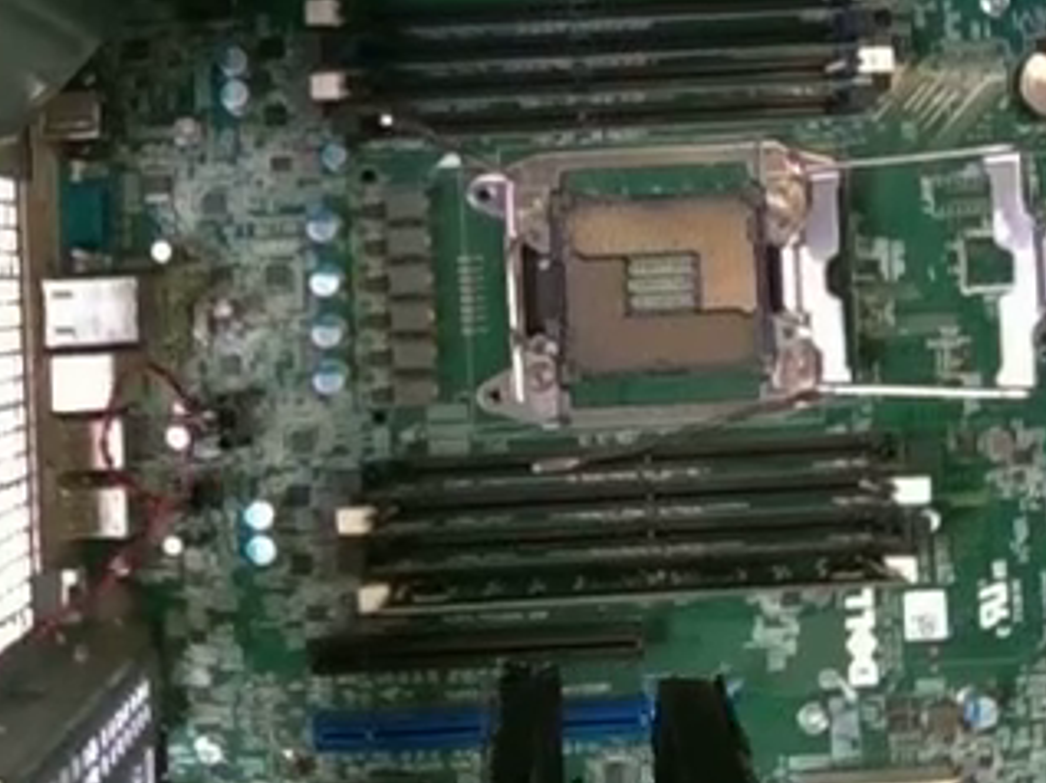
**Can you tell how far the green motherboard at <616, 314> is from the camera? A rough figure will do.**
About 36 cm.

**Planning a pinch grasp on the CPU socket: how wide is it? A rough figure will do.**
About 9 cm.

